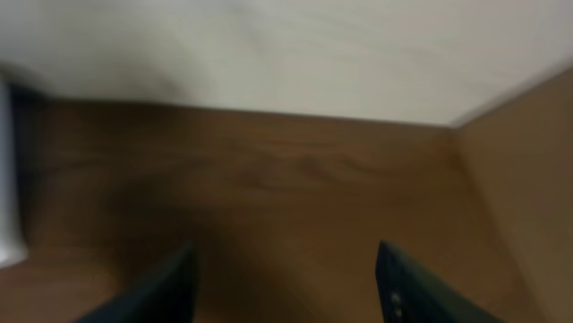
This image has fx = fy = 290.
Which is the closer of the two, the spot at pixel [174, 287] or the pale wall at [268, 45]?
A: the spot at pixel [174, 287]
B: the pale wall at [268, 45]
A

Is the spot at pixel [107, 264] further back in the scene than the spot at pixel [505, 144]?
A: No
B: Yes
A

Is the separation between the spot at pixel [44, 137] and the camera under 0.38 metres?
A: No
B: Yes
B

